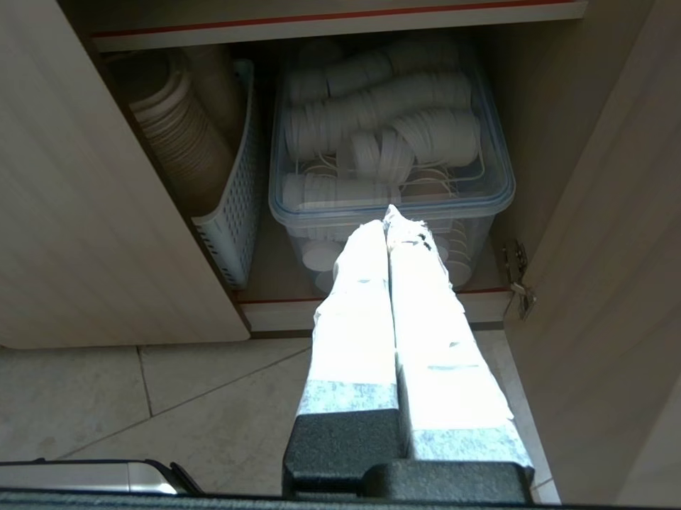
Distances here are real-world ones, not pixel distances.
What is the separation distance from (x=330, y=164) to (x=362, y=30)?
0.223 m

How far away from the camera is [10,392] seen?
0.778m

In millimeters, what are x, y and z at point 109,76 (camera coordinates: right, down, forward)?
(-180, -139, 358)

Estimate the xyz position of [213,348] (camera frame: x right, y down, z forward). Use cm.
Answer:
(-21.9, 16.2, 79.4)

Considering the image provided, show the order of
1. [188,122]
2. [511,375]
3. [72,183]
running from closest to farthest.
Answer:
[72,183]
[188,122]
[511,375]

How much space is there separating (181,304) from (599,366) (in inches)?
20.16

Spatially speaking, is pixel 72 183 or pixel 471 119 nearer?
pixel 72 183

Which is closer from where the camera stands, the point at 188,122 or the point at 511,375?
the point at 188,122

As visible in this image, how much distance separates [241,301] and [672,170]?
0.562 m

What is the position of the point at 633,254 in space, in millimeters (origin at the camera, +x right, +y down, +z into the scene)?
(238, 0, 363)

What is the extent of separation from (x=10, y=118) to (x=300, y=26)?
0.844 ft

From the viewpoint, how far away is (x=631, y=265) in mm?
369

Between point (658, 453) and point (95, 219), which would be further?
point (95, 219)

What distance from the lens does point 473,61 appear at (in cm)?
68.5

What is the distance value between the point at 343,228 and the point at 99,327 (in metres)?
0.420

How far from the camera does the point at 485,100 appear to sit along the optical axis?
24.88 inches

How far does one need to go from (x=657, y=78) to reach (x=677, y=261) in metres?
0.129

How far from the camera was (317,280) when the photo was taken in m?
0.702

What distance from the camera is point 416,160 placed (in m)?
0.632

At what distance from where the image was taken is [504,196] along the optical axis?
20.75 inches

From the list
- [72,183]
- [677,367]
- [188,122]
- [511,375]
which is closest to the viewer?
[677,367]

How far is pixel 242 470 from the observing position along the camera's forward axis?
67.6cm

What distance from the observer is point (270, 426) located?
71.0 cm
